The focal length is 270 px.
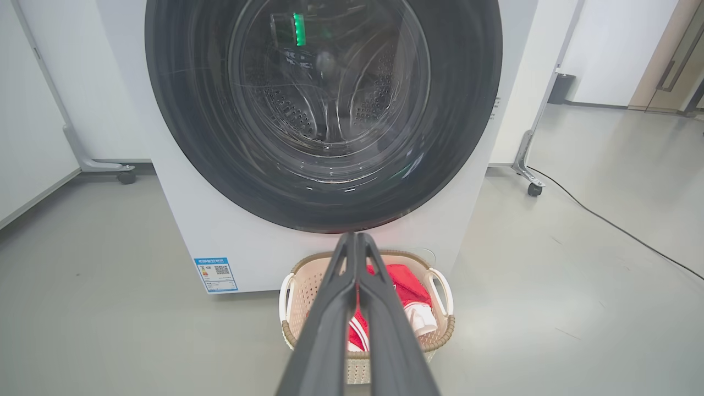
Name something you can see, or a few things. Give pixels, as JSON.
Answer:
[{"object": "basket", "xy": [293, 286]}, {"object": "closed door", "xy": [181, 138]}]

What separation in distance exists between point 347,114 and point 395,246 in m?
0.29

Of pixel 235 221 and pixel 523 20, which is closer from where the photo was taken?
pixel 523 20

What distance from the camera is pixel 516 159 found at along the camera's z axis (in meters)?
1.16

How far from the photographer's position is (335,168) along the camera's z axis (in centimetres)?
48.0

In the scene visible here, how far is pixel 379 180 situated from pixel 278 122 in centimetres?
19.9

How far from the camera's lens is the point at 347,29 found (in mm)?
395

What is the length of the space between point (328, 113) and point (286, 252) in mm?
297

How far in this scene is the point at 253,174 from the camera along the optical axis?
45.5cm

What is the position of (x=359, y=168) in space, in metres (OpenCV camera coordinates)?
(0.011, -0.078, 0.478)

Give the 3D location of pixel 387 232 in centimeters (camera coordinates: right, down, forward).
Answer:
(7.1, 4.3, 55.9)

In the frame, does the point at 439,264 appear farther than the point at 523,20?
Yes

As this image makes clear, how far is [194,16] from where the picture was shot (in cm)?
32.7

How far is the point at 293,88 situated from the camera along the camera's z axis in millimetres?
447

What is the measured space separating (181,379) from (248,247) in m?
0.25

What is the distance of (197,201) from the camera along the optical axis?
0.50 meters

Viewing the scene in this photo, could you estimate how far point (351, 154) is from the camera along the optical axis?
1.605 ft

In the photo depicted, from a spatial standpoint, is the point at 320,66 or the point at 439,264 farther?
the point at 439,264
